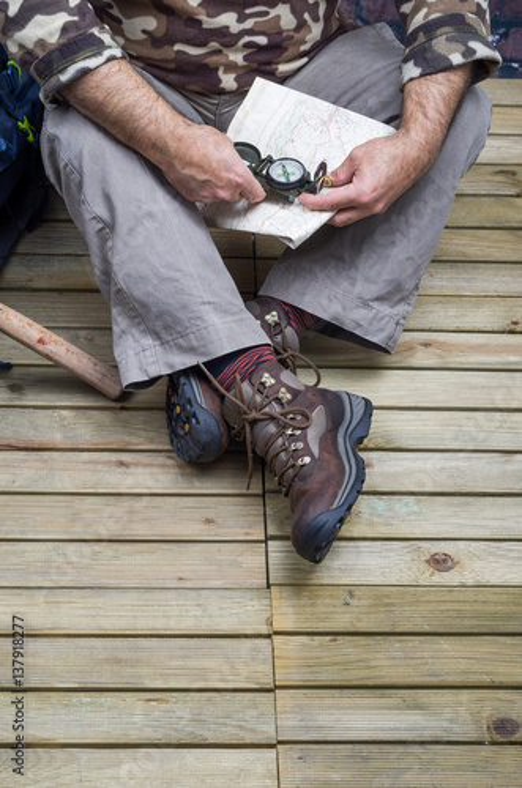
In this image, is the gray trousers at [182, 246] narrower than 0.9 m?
yes

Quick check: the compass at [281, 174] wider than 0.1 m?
no

